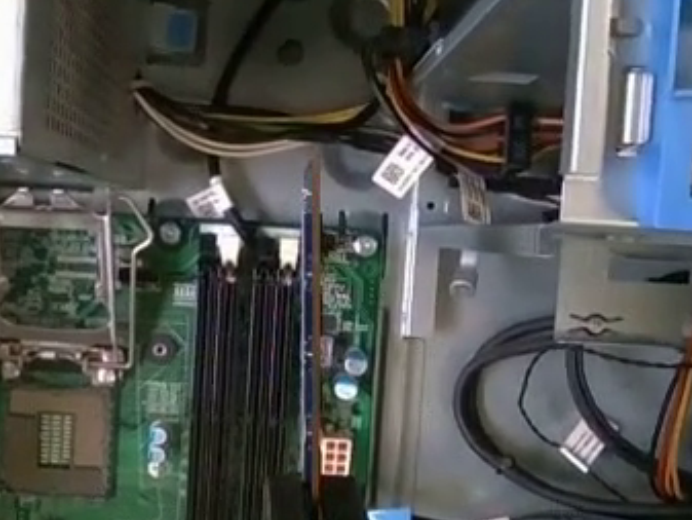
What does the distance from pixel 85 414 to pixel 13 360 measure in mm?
33

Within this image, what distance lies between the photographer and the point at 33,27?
15.7cm

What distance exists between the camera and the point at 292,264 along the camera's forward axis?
0.291 meters

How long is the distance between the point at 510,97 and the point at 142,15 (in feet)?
0.427

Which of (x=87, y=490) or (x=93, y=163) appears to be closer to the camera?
(x=93, y=163)

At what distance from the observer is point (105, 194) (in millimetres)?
268

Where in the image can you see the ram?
[311,350]

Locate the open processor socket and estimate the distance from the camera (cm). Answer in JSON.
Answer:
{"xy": [52, 373], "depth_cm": 29.3}

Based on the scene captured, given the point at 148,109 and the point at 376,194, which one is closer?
the point at 148,109

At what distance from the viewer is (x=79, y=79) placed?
0.655ft

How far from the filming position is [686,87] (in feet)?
0.517

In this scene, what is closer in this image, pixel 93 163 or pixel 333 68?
pixel 93 163

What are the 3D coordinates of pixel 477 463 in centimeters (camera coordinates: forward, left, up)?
(32.6, -5.1, -8.0)

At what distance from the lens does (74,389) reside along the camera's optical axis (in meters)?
0.292

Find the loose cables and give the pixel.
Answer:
[584,389]

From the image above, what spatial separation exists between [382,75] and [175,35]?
8.8 cm

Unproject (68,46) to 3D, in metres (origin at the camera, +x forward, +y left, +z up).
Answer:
(0.186, 0.065, 0.050)

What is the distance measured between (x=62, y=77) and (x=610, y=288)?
0.590 ft

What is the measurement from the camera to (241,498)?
0.974ft

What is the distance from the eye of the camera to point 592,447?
323mm
